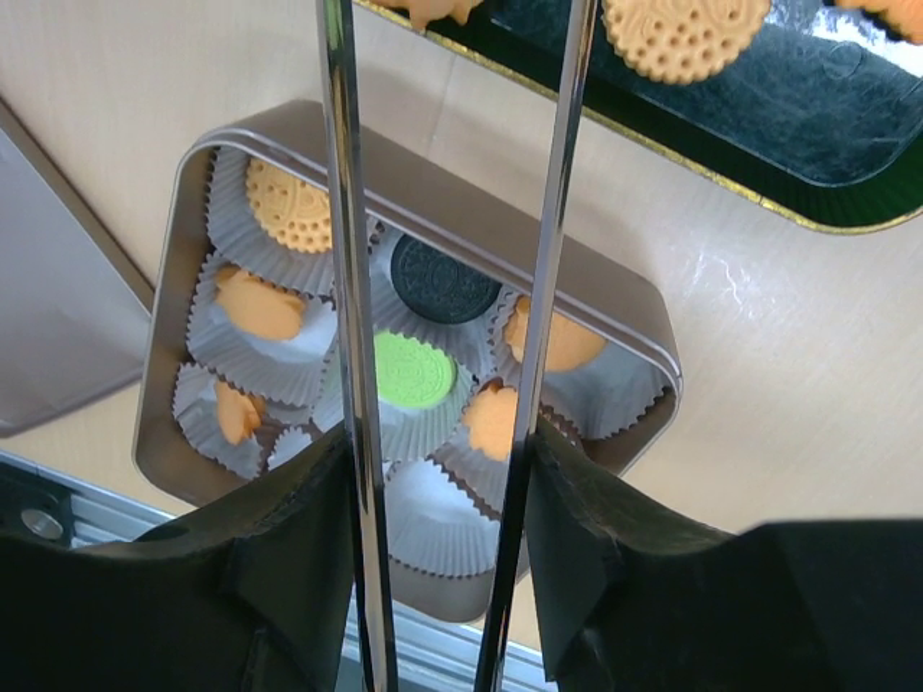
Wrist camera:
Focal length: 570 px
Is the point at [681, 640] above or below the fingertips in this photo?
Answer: In the photo, the point at [681, 640] is below the fingertips.
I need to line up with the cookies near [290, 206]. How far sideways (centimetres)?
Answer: 6.3 cm left, roughly.
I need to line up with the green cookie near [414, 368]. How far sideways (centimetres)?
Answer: 1.7 cm left, roughly.
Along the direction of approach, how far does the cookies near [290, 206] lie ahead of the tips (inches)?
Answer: 4.2 in or so.
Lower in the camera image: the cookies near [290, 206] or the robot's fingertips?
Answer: The robot's fingertips are lower in the camera image.
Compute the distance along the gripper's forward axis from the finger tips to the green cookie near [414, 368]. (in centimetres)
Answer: Something like 8.0 cm.
